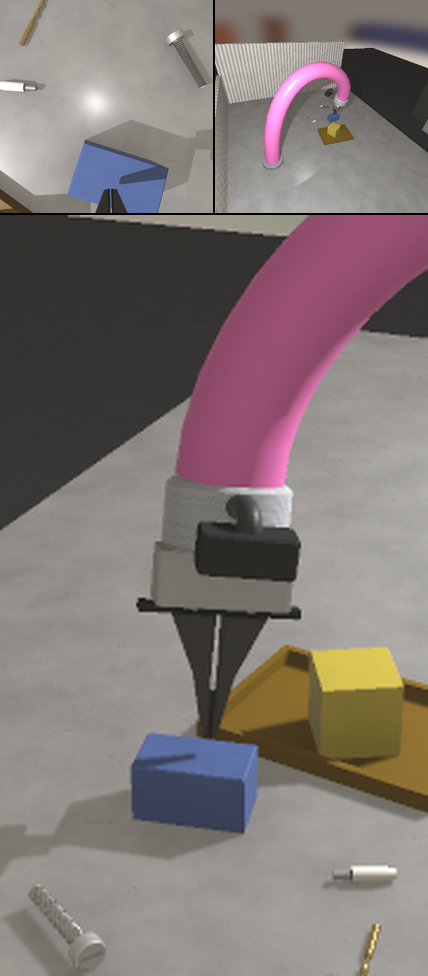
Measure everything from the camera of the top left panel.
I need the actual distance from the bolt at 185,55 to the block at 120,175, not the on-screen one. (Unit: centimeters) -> About 14 cm.
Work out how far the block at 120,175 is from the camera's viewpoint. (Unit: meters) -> Maybe 0.13 m.
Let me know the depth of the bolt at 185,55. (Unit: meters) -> Around 0.18 m.
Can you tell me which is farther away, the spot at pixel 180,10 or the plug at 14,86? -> The spot at pixel 180,10, it's more distant.
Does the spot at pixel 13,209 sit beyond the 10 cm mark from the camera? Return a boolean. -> true
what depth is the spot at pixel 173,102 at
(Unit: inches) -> The spot at pixel 173,102 sits about 7 in away.
